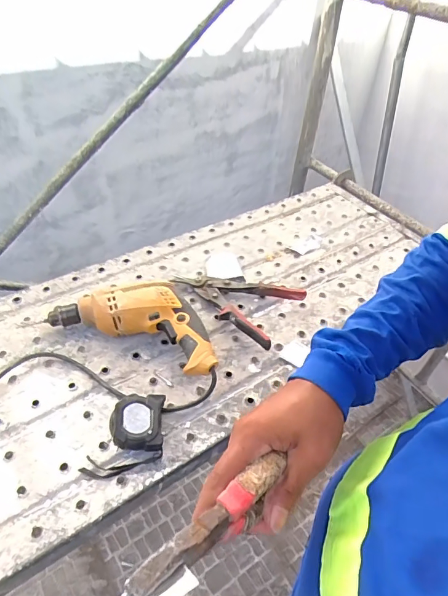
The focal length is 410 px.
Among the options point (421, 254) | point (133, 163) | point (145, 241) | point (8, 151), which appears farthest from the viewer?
point (145, 241)

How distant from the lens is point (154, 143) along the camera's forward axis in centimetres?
98.2

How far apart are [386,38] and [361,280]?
0.835m

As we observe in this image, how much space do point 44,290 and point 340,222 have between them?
2.110 feet

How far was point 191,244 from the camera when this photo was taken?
2.753 ft

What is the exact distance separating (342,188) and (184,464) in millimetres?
813

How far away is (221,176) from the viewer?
46.66 inches

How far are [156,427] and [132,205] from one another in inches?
27.64

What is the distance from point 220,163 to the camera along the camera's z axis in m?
1.145

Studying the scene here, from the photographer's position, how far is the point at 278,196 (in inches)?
54.81

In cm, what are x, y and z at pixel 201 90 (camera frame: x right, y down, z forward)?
(-5.3, -49.2, 96.2)

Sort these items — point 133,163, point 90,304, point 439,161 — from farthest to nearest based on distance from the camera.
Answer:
1. point 439,161
2. point 133,163
3. point 90,304

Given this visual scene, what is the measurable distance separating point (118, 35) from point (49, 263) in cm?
76.0

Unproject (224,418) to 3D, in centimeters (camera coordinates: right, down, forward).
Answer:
(0.0, 16.6, 56.3)

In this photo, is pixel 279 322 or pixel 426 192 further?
pixel 426 192

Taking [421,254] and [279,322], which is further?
[279,322]

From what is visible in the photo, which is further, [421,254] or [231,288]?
[231,288]

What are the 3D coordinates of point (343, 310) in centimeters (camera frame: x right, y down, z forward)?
(21.3, 2.3, 72.7)

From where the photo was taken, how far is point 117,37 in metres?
1.255

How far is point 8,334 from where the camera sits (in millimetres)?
631

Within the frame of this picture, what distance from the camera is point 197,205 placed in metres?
1.195

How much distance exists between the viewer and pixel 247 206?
1.320m

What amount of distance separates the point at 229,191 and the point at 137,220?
30.9 centimetres
